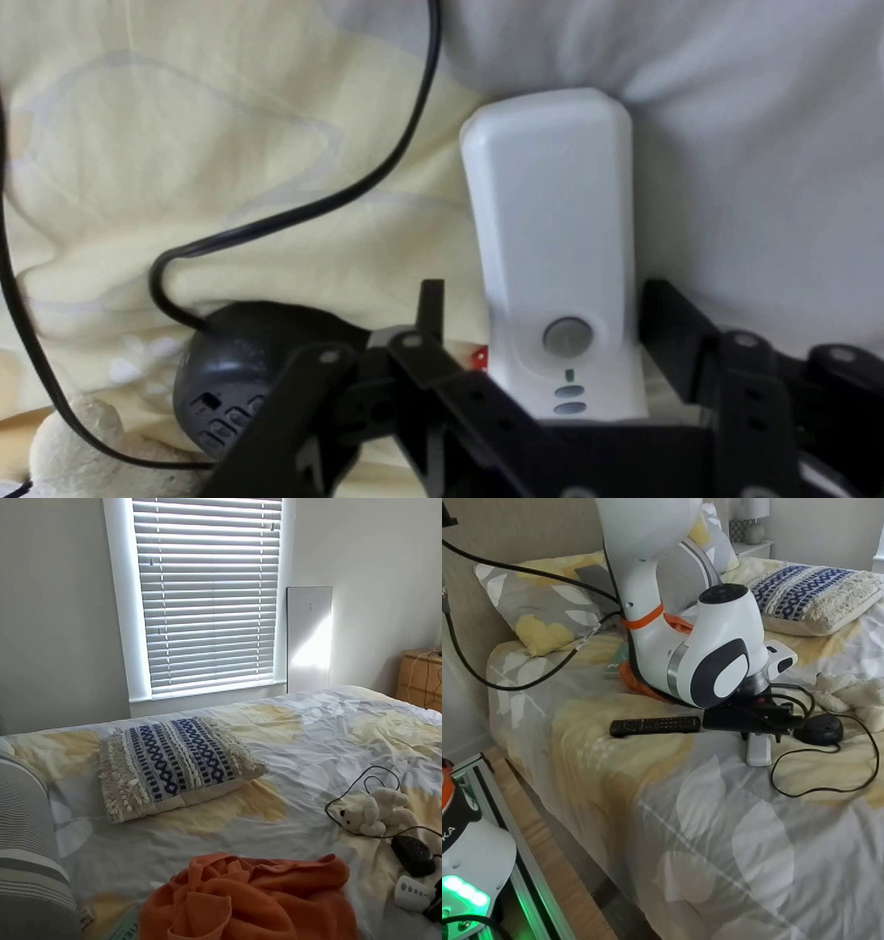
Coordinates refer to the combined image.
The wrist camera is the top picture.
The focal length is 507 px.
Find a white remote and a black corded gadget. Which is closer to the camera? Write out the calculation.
White remote: at (559, 228), depth ≈ 14.4 cm
Black corded gadget: at (238, 356), depth ≈ 19.2 cm
Depths: 14.4 < 19.2
Closer to the camera: white remote
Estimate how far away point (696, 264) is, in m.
0.159
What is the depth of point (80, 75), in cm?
16.3
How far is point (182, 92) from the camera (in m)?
0.161
